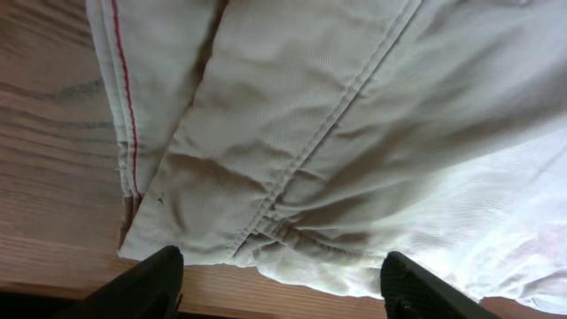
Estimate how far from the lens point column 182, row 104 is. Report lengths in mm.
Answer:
91
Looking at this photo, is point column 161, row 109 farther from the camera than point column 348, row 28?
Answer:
yes
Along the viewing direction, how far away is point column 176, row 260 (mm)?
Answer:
90
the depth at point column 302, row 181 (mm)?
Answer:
100
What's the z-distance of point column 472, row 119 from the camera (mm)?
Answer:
89
